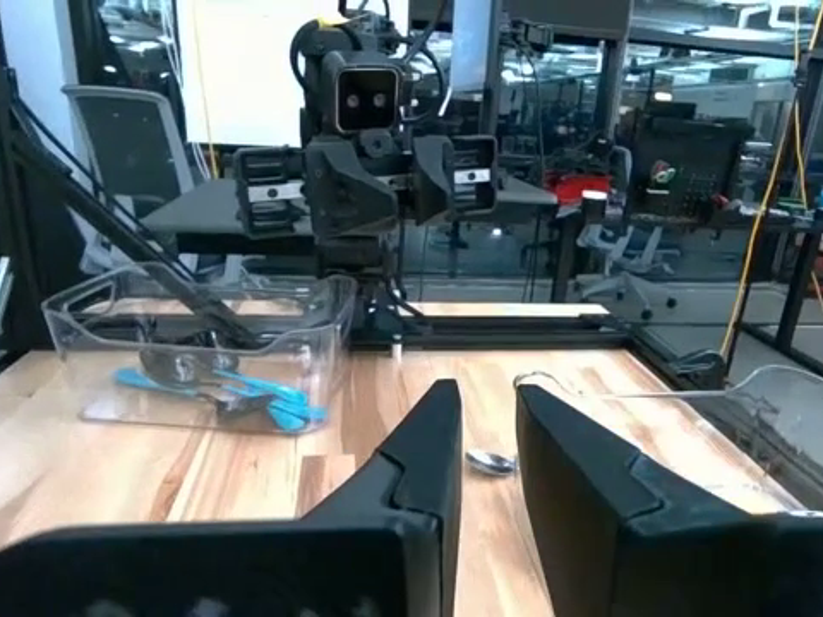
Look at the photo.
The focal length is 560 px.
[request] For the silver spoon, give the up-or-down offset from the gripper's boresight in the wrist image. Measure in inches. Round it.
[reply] 9 down
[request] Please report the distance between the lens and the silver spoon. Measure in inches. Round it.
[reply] 18
